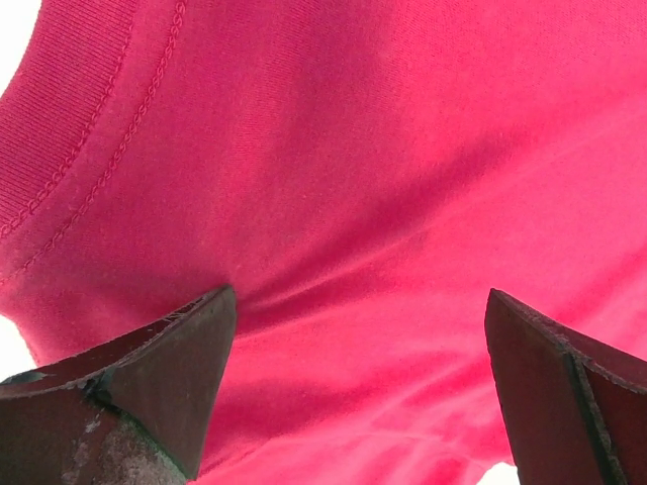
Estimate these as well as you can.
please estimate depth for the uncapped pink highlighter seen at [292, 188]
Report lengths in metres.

No uncapped pink highlighter in view.

Find the ribbed collar. Give the pixel, then the depth in metres.

[36, 153], 0.118 m

Which of point [357, 377] and point [85, 143] is at the greater distance from the camera?

Point [357, 377].

